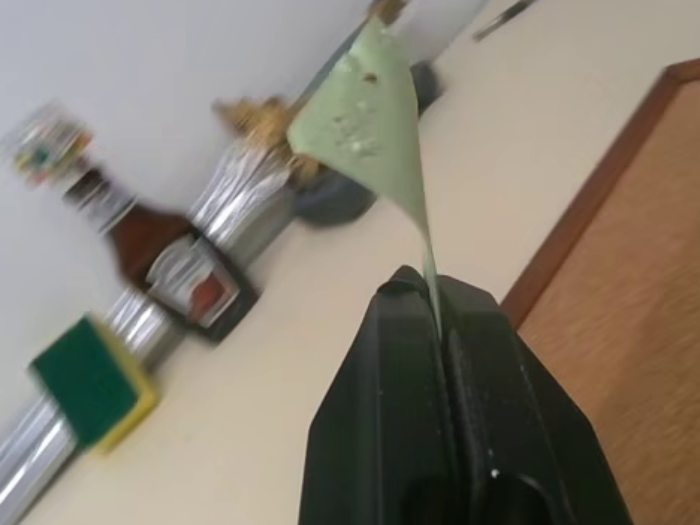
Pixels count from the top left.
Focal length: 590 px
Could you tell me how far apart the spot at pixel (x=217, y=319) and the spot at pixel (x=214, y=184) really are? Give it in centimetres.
16.0 centimetres.
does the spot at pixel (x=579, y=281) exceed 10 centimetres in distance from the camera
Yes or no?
Yes.
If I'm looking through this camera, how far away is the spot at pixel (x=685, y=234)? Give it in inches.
9.1 inches.
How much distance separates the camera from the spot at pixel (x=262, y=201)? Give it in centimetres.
58.5 centimetres.
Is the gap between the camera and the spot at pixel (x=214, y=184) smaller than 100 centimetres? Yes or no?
Yes.
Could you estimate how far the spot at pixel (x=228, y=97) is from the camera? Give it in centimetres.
62.5 centimetres.
